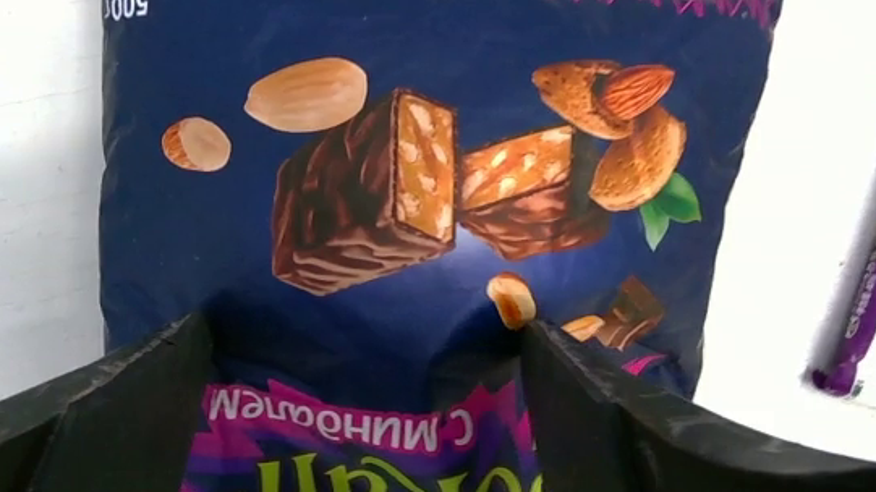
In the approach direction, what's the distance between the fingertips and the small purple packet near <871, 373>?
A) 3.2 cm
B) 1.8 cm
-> A) 3.2 cm
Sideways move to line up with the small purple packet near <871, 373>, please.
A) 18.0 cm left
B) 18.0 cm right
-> B) 18.0 cm right
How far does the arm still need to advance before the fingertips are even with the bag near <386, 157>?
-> 1.8 cm
